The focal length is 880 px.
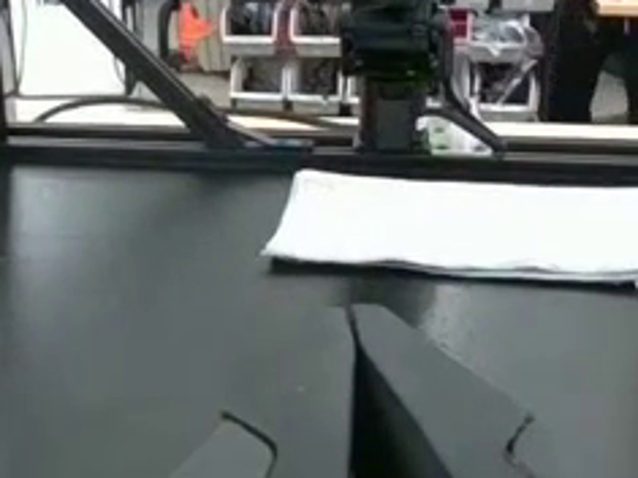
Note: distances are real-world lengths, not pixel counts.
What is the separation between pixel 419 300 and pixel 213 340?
0.432ft

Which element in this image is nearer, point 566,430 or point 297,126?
point 566,430

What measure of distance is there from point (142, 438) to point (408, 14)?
1.324ft

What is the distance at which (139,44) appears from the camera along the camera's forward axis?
72.9cm

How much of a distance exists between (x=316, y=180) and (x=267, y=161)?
2.53 inches

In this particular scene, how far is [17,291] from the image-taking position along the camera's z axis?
535 mm

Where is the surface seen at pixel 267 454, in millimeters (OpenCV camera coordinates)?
(-4, 16, 68)

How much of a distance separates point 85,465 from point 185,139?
1.423 ft

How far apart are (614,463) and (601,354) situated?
0.095 meters

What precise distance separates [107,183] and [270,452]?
0.677 metres

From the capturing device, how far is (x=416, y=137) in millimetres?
741

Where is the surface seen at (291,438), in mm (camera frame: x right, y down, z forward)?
(-2, 16, 71)

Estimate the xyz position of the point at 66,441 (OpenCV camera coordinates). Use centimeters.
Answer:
(-11.7, 9.3, 40.0)

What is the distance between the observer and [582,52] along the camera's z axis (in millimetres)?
2618

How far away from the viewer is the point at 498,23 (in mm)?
2262

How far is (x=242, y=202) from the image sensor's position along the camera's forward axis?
68.4 centimetres

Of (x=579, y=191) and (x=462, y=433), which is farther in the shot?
(x=579, y=191)

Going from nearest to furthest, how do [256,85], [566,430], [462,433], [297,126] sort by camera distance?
[462,433] → [566,430] → [297,126] → [256,85]

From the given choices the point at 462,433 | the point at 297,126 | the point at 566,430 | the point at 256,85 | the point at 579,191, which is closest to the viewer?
the point at 462,433

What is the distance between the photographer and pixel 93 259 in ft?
1.914

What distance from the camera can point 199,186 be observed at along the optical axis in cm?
71.5

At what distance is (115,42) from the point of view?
28.51 inches
